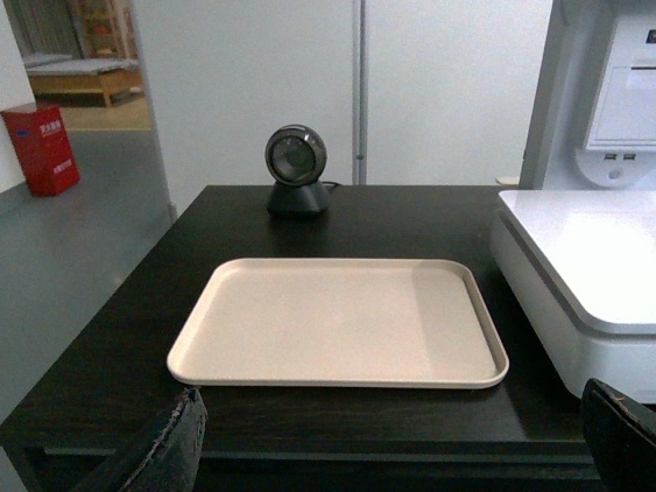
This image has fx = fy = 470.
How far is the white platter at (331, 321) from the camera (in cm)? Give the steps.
True span: about 30.3 cm
Opposite edges: (188, 320), (492, 324)
Span in pixels = sqrt((492 - 188)^2 + (324 - 320)^2) = 304 px
Distance = focal length * true span / span in pixels = 470 * 30.3 / 304 = 46.8 cm
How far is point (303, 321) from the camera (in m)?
0.488
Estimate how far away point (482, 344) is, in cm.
44.9
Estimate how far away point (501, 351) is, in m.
0.424
